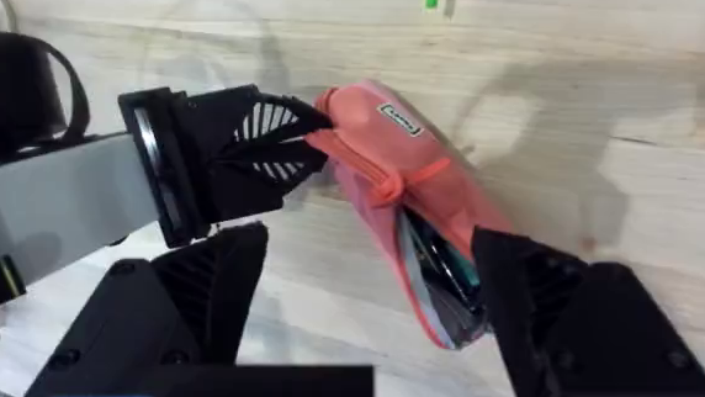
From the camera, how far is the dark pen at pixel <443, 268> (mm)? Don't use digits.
Three hundred twenty-four millimetres.
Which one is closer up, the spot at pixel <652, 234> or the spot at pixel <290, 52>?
The spot at pixel <652, 234>.
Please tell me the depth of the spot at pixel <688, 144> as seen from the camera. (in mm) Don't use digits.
Three hundred sixteen millimetres.
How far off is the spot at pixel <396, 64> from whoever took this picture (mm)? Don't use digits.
Three hundred eighty-four millimetres.
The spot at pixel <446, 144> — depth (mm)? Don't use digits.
Three hundred seventy-eight millimetres.
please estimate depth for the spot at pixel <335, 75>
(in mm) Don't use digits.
Four hundred five millimetres.
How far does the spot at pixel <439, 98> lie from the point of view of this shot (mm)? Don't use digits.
Three hundred seventy-five millimetres.
